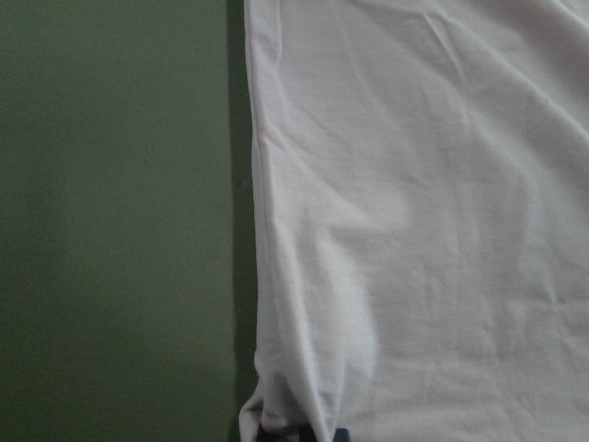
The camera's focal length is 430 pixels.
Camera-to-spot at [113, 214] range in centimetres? 17.2 cm
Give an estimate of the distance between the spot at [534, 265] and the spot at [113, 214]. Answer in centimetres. 18.0 cm
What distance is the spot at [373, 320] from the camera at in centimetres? 17.6 cm
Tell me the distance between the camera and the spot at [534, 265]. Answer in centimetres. 18.8 cm
